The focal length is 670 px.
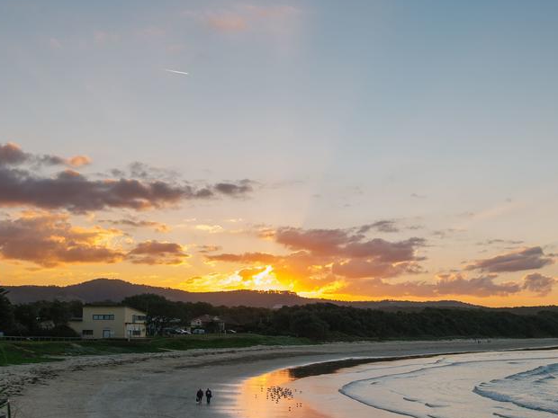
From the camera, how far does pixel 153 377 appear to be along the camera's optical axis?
43061 millimetres

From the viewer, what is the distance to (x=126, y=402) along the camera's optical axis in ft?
98.8

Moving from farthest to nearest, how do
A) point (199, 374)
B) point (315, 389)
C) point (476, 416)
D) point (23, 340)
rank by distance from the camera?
point (23, 340), point (199, 374), point (315, 389), point (476, 416)

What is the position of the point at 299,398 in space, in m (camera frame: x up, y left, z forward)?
(-9.95, -1.07, 34.09)

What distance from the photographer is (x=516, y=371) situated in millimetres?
53203

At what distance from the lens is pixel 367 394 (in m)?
36.9

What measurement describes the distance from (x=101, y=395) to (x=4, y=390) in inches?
1167

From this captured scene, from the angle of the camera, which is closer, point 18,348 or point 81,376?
point 81,376

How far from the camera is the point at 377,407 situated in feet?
102

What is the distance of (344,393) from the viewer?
37.2 m

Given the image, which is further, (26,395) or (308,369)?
(308,369)

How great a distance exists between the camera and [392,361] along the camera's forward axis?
2658 inches

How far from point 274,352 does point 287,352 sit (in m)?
1.79

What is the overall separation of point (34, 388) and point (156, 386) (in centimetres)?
665

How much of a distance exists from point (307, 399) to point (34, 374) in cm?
1746

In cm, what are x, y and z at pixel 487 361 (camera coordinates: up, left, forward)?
(-1625, -2205, 6725)

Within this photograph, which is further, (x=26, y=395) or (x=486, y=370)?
(x=486, y=370)

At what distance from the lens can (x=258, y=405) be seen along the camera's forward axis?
30.6 m

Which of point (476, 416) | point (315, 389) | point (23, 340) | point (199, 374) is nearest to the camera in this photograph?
point (476, 416)

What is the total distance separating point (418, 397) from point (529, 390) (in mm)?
8436

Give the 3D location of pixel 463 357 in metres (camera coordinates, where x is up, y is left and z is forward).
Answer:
(-17.72, -21.86, 75.88)

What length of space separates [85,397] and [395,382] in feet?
70.3

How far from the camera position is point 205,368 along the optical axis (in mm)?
53633
